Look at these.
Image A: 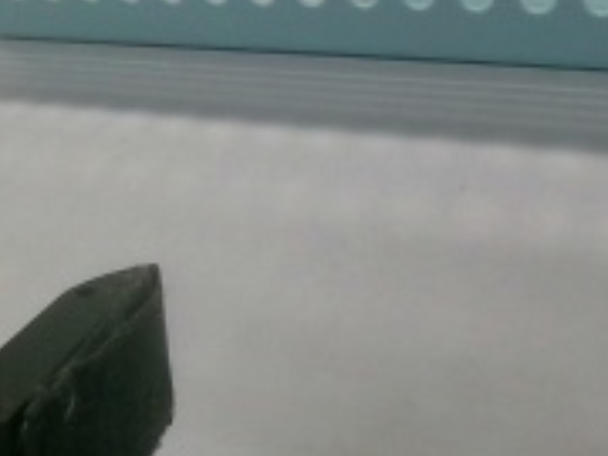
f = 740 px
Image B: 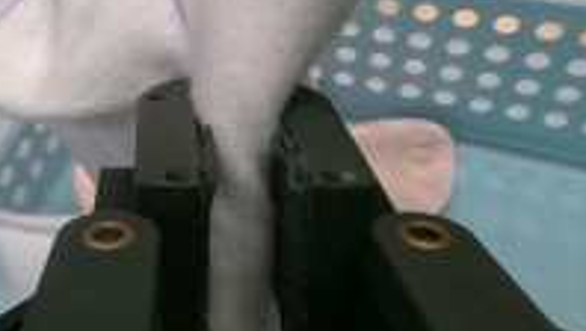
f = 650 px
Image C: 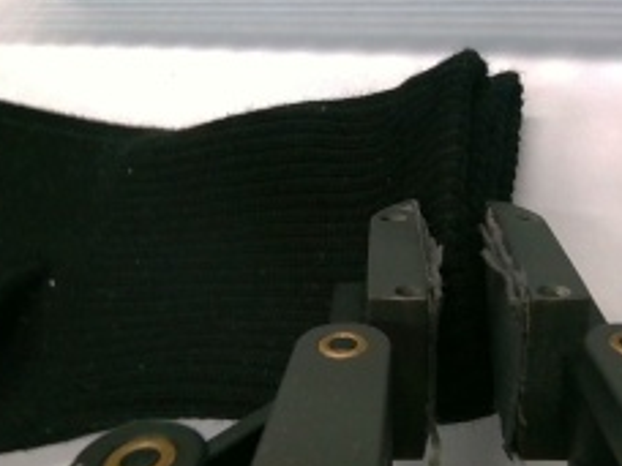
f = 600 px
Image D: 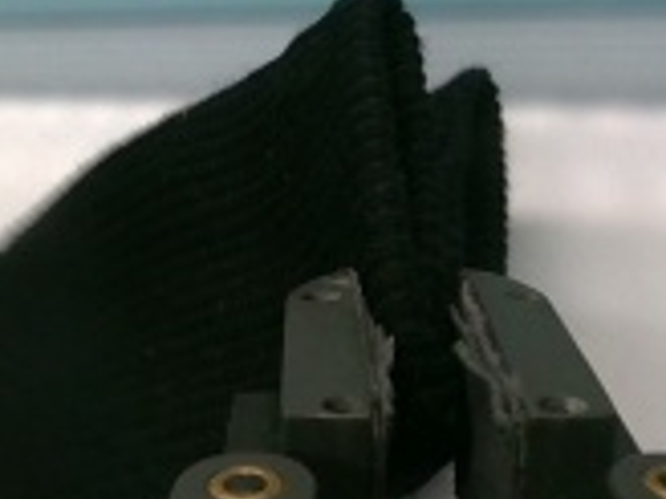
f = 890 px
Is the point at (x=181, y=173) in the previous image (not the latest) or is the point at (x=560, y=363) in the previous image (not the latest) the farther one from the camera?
point at (x=181, y=173) in the previous image (not the latest)
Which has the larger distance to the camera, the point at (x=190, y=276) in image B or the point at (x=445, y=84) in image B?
point at (x=445, y=84) in image B
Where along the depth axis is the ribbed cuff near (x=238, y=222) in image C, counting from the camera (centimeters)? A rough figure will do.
14
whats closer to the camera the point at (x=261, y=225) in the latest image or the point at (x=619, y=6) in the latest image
point at (x=261, y=225) in the latest image
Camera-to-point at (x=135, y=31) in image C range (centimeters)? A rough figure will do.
22
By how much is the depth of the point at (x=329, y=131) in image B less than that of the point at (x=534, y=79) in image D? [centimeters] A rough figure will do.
10
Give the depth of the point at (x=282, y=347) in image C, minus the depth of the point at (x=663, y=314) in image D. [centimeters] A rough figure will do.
-4
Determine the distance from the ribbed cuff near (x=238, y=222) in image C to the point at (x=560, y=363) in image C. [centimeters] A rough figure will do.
9
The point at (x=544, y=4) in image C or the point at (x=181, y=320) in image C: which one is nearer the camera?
point at (x=181, y=320) in image C
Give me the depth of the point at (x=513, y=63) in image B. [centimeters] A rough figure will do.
28
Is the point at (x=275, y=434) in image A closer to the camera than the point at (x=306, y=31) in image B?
Nope
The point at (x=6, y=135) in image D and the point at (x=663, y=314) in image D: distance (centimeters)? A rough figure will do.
16
